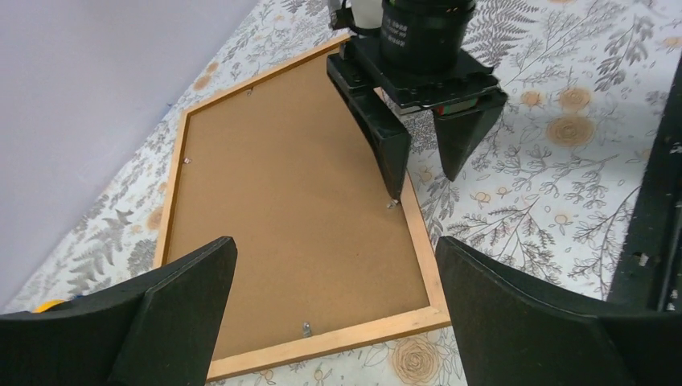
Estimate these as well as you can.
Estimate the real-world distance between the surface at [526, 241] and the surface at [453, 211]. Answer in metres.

0.069

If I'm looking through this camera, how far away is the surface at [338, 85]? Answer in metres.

0.275

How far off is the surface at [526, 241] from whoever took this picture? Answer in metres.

0.298

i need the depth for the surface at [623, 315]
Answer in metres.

0.054

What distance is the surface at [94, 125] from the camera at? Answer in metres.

0.569

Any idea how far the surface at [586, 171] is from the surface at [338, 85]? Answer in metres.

0.234

